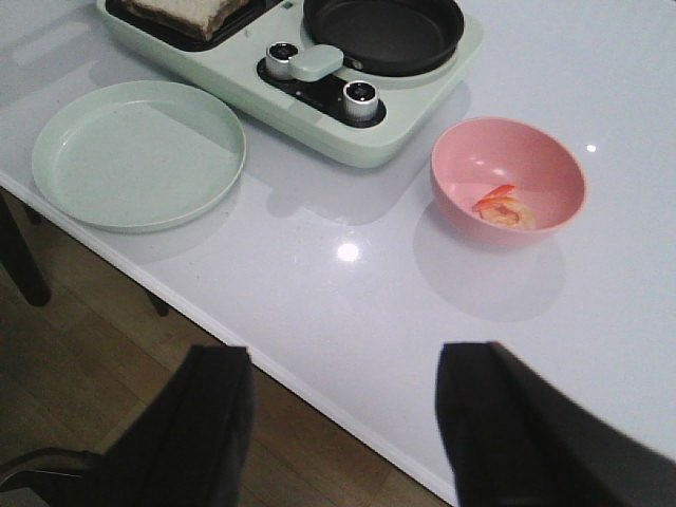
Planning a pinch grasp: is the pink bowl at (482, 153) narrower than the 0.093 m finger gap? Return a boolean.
false
